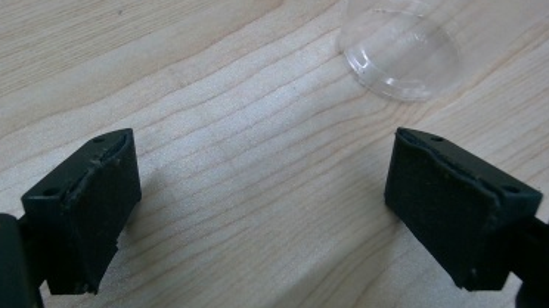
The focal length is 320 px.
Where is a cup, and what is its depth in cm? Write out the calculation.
Pixel: (403, 49)
Endpoints: (338, 40), (514, 40)
Size in pixels = 514 - 338 = 176 px
Real size ~ 7.3 cm
Depth = focal length * real size / size in pixels = 320 * 7.3 / 176 = 13.3 cm
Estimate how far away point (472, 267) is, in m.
0.06
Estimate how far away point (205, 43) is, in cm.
12.6
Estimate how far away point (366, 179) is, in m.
0.10
